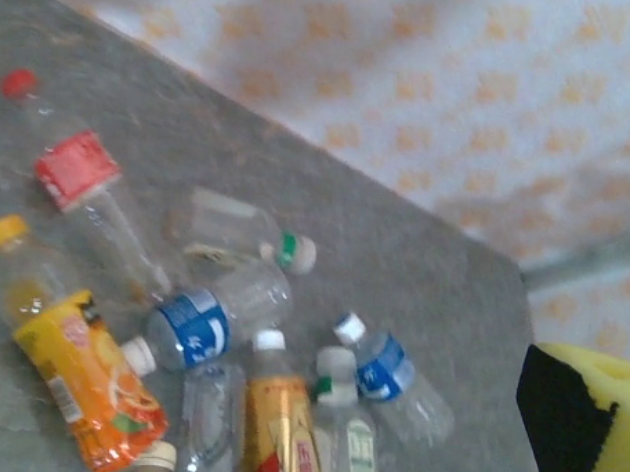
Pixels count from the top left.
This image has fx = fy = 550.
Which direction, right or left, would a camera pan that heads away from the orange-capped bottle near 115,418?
right

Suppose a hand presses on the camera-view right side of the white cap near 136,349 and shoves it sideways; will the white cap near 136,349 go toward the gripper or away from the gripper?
away from the gripper

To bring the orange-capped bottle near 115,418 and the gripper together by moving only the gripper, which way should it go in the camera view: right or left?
left

